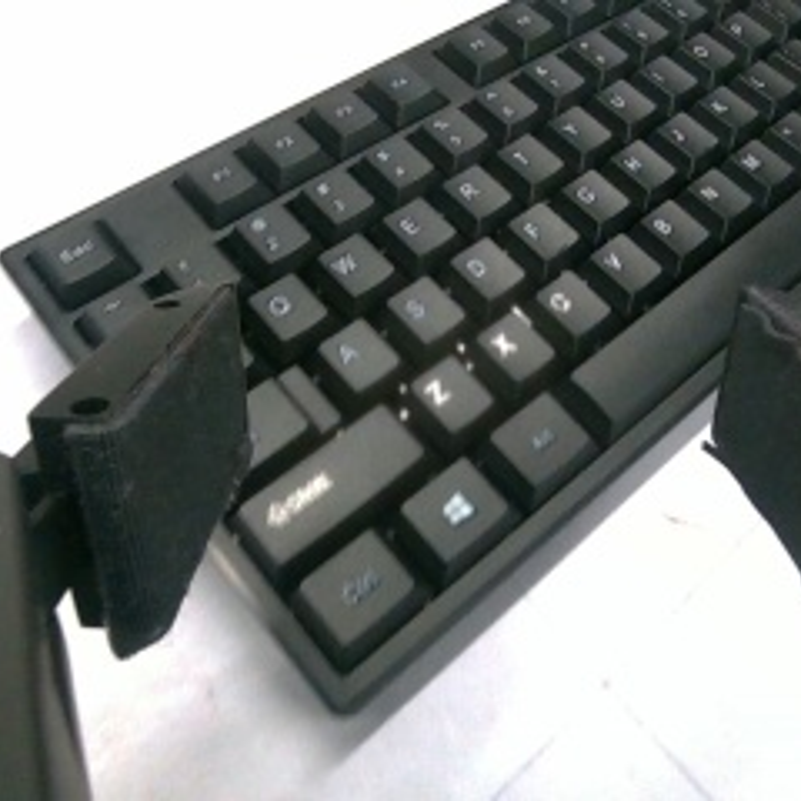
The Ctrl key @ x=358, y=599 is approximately 20 mm in width.
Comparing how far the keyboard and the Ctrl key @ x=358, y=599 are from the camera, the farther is the keyboard.
